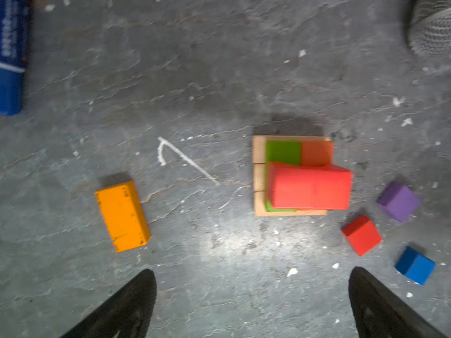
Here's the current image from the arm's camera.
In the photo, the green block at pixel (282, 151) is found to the right of the gripper.
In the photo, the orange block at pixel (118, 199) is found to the left of the gripper.
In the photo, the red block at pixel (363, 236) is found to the right of the gripper.
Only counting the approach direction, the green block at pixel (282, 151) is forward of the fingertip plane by ten centimetres.
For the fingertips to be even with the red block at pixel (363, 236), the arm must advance ten centimetres.
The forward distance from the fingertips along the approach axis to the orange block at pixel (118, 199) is nine centimetres.
